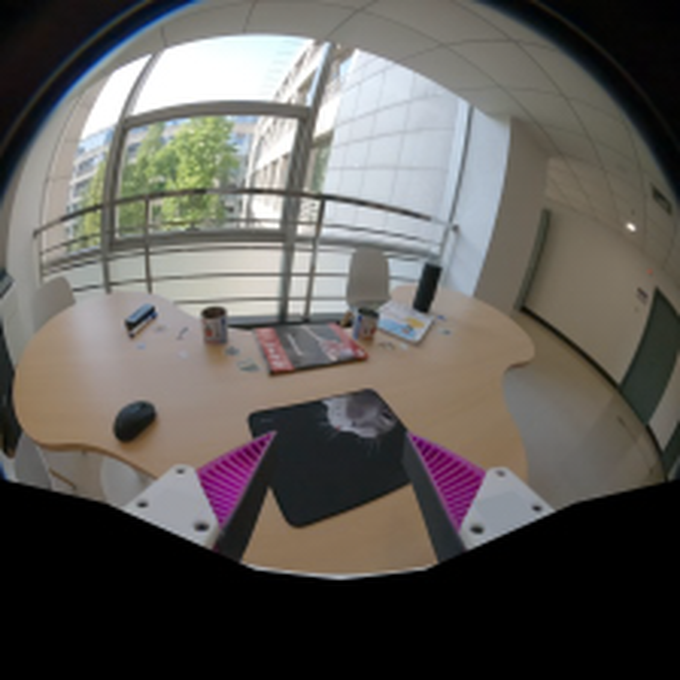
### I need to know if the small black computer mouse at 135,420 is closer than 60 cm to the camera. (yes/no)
Yes

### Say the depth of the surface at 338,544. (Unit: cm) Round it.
About 30 cm.

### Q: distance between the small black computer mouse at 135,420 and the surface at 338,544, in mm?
The distance is about 407 mm.

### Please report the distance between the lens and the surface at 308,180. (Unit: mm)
Depth: 1772 mm.

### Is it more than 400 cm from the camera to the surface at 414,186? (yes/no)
No

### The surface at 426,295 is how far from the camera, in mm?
Maybe 1072 mm.

